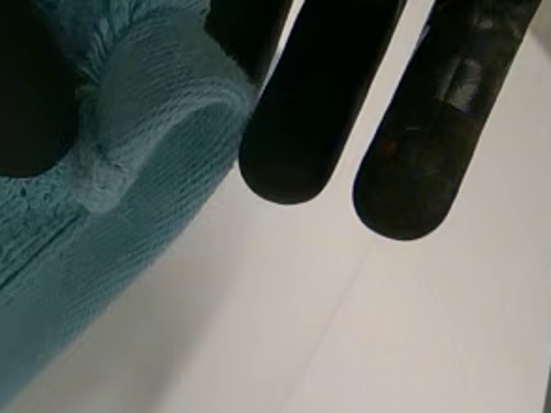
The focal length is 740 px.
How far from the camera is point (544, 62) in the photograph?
2.128 ft

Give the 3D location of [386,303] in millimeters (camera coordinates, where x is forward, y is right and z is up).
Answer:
(326, 47, -42)

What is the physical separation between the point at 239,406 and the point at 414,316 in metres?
0.122

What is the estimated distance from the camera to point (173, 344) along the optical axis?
9.13 inches

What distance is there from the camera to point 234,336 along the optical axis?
0.253m

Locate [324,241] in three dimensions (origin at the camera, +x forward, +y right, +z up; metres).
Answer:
(0.312, 0.019, -0.014)

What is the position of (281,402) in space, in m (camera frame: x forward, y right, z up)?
(0.257, 0.002, -0.068)

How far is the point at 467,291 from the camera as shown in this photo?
0.384 meters

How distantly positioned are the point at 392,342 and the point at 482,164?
7.31 inches

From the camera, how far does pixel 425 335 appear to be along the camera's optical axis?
0.342 m

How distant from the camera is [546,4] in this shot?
0.653 meters

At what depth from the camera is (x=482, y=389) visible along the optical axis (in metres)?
0.358

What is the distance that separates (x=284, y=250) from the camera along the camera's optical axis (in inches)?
11.46

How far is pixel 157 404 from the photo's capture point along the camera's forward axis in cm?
21.8
